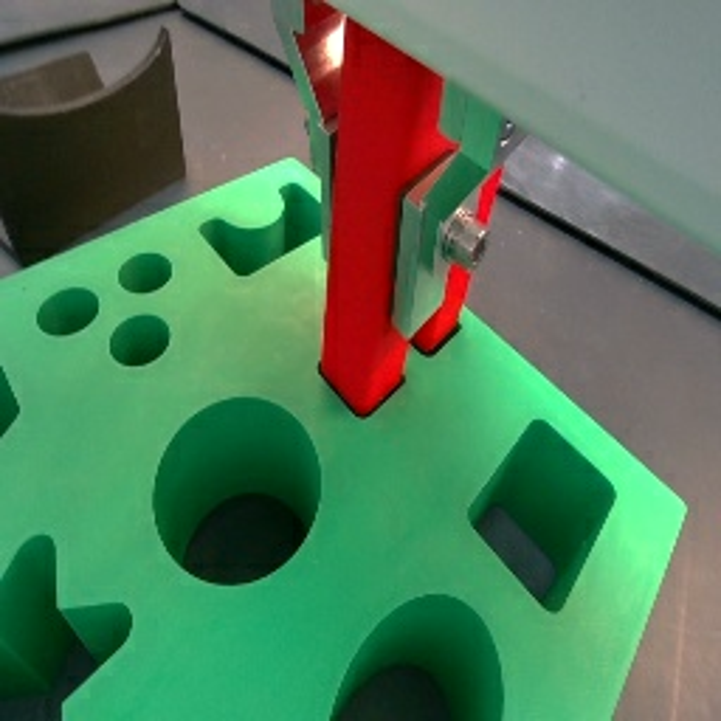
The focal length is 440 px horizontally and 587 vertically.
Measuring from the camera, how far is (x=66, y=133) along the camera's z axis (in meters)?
0.246

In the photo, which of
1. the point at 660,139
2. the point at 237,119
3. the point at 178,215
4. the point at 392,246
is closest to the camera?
the point at 660,139

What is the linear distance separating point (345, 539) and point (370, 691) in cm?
5.0

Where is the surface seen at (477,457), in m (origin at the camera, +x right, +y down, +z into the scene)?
(0.044, 0.025, 0.155)

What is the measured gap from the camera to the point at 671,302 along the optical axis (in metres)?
0.312

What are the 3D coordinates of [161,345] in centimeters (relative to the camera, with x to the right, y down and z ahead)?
(-7.8, -0.6, 18.0)

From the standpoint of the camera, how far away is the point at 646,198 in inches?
2.53

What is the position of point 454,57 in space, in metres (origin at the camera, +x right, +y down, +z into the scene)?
(0.018, -0.040, 0.076)

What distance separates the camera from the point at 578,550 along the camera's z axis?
0.550 feet

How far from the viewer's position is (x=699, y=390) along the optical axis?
0.266 meters

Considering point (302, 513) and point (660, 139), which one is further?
point (302, 513)

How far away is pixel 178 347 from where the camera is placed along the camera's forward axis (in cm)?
16.7

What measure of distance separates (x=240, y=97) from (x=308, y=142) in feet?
0.278

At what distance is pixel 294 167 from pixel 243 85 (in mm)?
218

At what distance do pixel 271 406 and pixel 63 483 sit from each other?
66 millimetres

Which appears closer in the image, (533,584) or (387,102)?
(387,102)

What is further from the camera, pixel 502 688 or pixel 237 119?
pixel 237 119

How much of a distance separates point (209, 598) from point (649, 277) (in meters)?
0.347

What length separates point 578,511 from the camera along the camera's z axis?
0.171 meters

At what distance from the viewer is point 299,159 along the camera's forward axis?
356mm

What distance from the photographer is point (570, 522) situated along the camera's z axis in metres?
0.176

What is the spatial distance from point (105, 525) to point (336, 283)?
0.087 meters

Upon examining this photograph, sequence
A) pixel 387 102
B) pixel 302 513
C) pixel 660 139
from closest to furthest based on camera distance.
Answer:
pixel 660 139 → pixel 387 102 → pixel 302 513
